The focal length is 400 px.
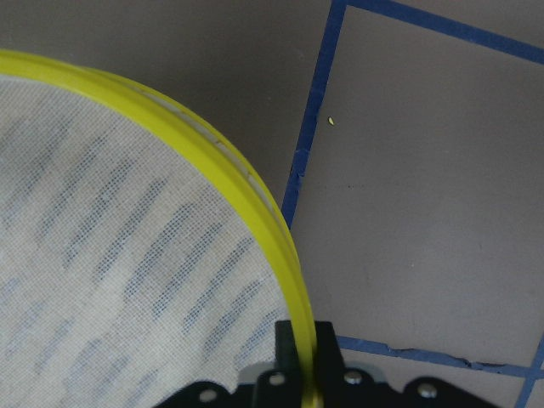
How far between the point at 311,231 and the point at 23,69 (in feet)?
0.674

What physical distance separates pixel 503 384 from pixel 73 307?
0.336m

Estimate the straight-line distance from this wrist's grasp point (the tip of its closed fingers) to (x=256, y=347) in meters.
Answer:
0.019

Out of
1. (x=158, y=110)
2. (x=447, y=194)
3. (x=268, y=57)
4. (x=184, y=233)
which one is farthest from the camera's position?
(x=447, y=194)

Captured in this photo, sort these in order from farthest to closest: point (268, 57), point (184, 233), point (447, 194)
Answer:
1. point (447, 194)
2. point (268, 57)
3. point (184, 233)

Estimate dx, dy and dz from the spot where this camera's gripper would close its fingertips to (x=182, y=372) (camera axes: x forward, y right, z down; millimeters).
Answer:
(8, -51, 14)

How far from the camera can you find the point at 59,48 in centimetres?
24.4

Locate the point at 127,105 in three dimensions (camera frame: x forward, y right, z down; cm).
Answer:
(11.6, -4.3, -2.9)

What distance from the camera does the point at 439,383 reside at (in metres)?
0.107

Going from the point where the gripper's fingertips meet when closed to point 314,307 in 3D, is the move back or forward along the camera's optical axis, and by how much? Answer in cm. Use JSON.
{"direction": "forward", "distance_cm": 13.8}

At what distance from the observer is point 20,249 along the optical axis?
154 mm

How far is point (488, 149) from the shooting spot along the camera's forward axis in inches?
11.10

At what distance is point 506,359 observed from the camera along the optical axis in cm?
32.1

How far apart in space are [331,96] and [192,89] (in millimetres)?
92

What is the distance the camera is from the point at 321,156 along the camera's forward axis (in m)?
0.273

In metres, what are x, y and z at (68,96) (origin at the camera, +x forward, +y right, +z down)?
(0.136, -0.071, -0.037)

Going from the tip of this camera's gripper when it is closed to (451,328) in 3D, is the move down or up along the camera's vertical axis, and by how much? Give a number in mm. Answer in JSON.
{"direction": "down", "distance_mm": 40}

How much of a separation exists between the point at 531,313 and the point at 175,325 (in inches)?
11.46

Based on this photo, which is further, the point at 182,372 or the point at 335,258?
the point at 335,258

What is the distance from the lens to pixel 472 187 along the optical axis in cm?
28.7

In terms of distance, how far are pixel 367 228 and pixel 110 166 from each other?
19.3 centimetres

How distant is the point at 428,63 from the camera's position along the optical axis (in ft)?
0.871

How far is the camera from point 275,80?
260 mm

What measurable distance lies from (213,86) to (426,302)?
0.732ft

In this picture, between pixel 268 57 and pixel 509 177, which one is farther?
pixel 509 177

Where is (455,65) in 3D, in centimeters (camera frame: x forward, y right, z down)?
(26.7, 12.3, -9.4)

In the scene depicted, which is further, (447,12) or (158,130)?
(447,12)
